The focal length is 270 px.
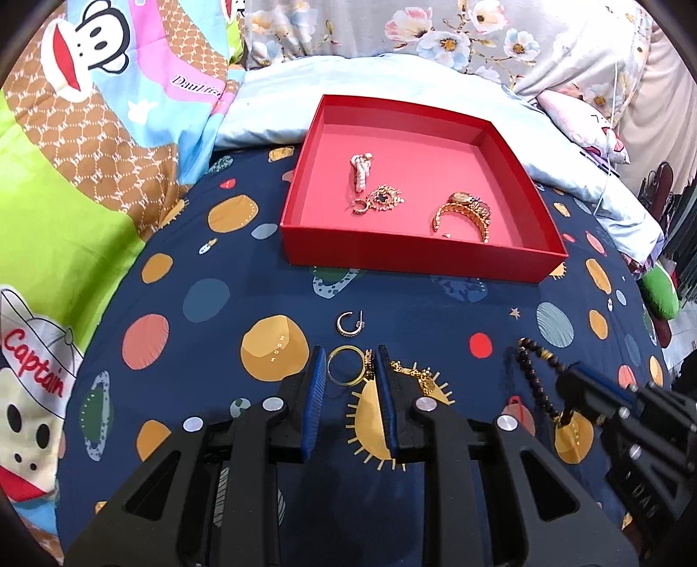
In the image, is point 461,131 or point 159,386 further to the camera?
point 461,131

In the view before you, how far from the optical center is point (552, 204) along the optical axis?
32.5cm

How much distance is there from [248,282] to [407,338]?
0.417 feet

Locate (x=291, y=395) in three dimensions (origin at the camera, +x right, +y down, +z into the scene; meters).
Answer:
(-0.020, 0.039, 0.085)

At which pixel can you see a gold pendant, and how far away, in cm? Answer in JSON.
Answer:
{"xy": [384, 200], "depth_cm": 25.4}

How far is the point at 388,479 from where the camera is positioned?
0.402 feet

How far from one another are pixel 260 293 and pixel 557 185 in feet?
1.68

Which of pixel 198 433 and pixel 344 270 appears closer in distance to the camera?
pixel 198 433

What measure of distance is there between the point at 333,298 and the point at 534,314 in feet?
0.57

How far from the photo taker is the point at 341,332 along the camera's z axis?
0.18m

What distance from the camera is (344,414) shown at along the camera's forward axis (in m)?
0.15

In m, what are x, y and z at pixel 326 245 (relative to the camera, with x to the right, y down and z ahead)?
(-0.015, -0.026, 0.187)

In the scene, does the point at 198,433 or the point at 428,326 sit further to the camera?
the point at 428,326

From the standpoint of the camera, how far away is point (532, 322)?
0.19 m

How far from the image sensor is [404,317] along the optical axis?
0.618 feet

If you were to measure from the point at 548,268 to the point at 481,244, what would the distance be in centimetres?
8.9

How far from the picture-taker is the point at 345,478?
0.12m

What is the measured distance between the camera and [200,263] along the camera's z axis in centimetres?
21.1

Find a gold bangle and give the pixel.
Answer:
[466,210]
